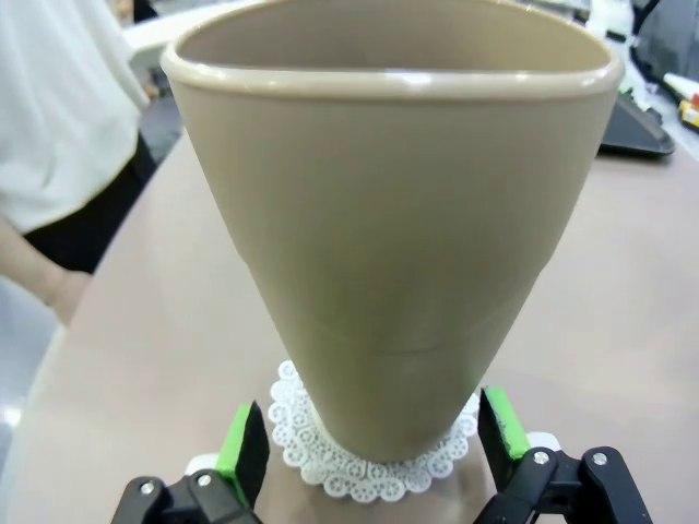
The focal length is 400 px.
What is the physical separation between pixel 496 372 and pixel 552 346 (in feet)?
0.122

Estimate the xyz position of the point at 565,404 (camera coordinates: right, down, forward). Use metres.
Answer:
(0.106, 0.067, 0.168)

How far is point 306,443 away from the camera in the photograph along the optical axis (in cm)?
16.6

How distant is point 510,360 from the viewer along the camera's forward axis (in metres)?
0.189

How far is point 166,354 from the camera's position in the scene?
0.201 metres

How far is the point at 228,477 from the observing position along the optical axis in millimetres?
93

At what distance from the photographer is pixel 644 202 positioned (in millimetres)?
275

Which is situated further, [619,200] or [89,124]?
[89,124]

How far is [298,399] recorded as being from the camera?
0.182m

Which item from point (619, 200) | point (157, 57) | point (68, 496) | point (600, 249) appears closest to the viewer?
point (68, 496)

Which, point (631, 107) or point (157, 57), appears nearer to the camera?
point (631, 107)

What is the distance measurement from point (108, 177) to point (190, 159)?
0.208 m

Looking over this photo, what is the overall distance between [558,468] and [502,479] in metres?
0.017

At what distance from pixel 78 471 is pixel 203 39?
8.05 inches

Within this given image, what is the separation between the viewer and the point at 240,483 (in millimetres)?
95

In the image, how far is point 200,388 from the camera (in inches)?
7.35

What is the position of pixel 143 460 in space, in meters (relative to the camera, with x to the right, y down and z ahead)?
(-0.100, 0.093, 0.159)
